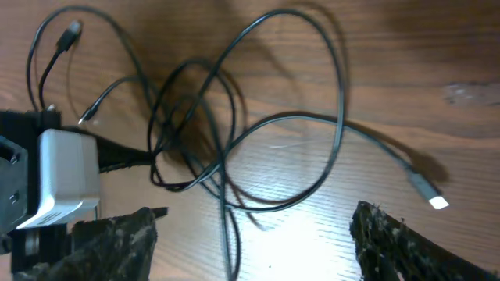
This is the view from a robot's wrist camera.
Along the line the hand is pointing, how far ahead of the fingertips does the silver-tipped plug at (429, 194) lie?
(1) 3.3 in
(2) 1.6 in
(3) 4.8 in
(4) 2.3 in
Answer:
1
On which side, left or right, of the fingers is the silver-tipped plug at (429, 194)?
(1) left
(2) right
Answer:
2
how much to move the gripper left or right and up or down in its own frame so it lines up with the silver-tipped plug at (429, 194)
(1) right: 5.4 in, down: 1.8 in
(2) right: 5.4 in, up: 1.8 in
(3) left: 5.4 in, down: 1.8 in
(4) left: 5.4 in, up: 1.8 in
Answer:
1
